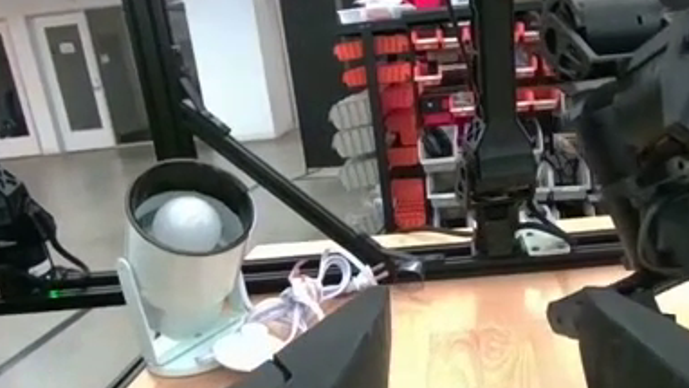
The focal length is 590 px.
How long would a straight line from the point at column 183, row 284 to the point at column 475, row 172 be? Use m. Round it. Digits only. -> 0.32
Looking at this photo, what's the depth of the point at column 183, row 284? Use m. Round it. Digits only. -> 0.53
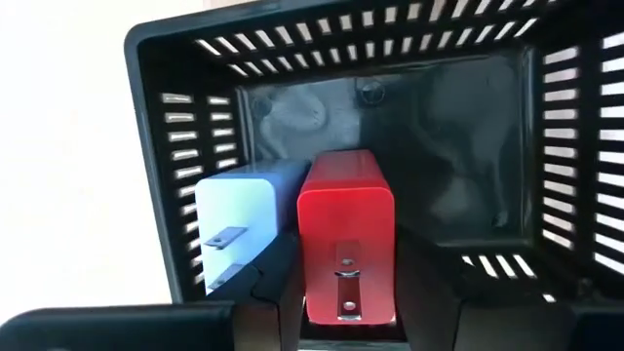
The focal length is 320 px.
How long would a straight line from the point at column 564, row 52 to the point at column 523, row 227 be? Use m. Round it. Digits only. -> 0.07
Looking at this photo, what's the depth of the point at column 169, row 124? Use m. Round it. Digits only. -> 0.11
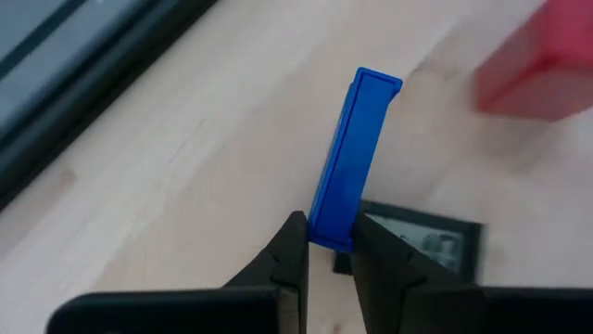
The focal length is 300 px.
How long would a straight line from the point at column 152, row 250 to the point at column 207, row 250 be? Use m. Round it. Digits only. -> 0.03
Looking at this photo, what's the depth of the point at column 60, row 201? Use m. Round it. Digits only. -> 0.16
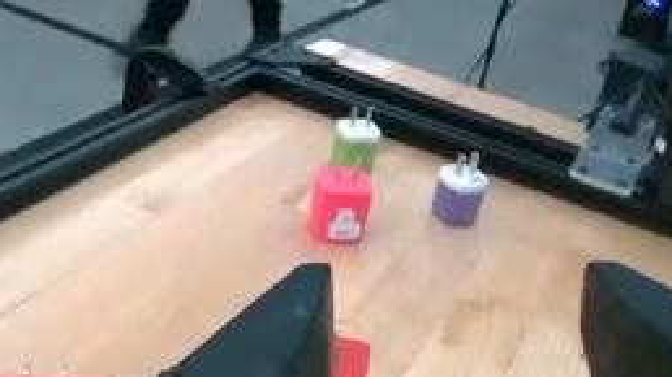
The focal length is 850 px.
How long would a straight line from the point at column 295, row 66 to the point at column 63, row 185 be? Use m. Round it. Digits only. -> 0.28
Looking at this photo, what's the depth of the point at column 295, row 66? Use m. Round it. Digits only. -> 0.76
